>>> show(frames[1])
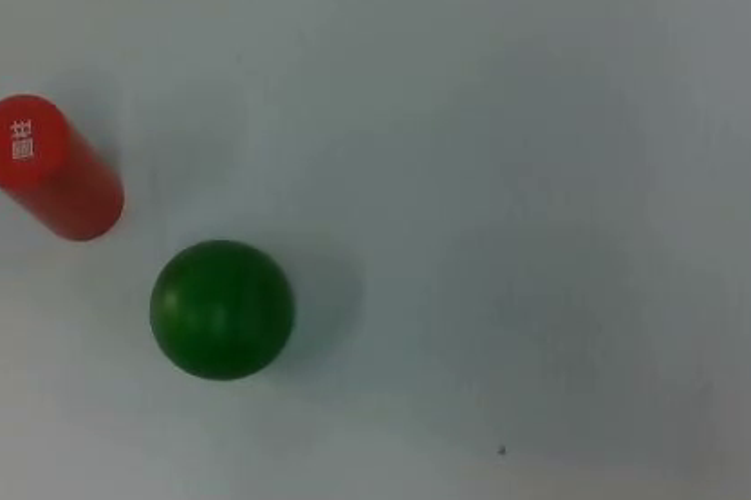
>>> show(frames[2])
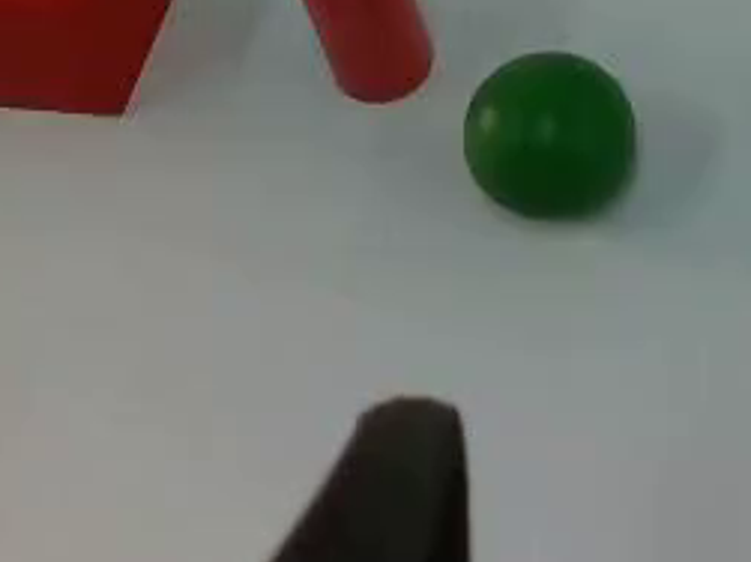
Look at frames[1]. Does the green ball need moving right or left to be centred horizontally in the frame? right
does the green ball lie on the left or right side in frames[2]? right
